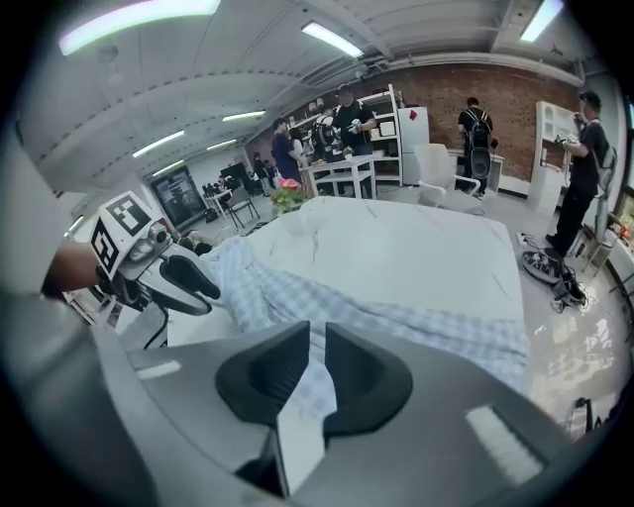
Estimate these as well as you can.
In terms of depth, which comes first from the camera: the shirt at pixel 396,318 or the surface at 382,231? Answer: shirt at pixel 396,318
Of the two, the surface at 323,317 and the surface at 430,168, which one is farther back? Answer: surface at 430,168
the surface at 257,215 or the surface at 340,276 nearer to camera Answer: surface at 340,276
